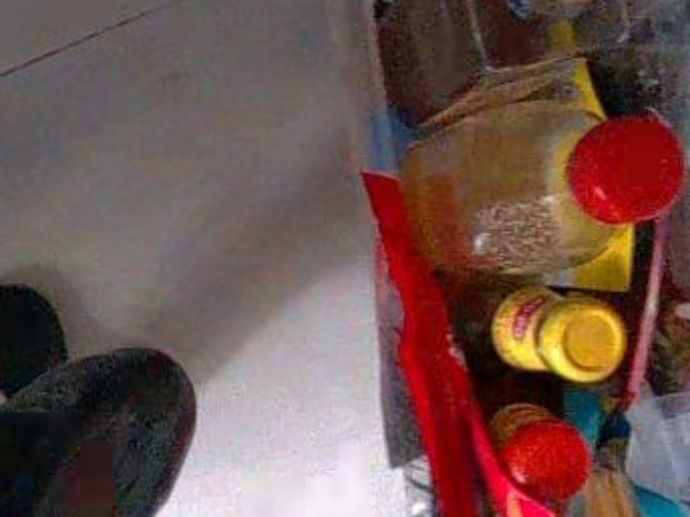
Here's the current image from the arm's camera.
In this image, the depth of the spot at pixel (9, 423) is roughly 72 millimeters.
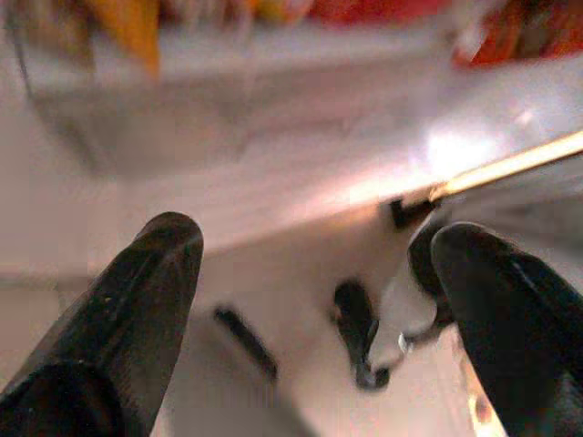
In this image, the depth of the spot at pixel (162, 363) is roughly 75 millimeters.
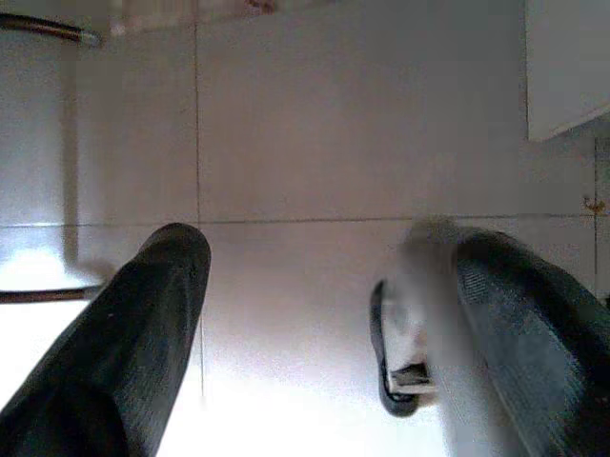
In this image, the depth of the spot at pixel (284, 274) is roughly 582 millimeters.
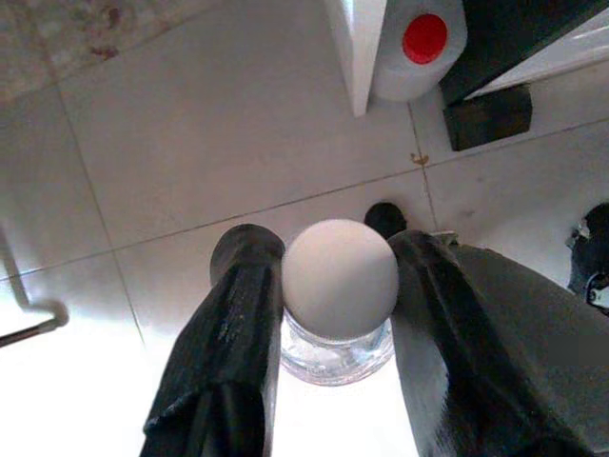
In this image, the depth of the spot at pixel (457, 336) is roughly 62 millimeters.
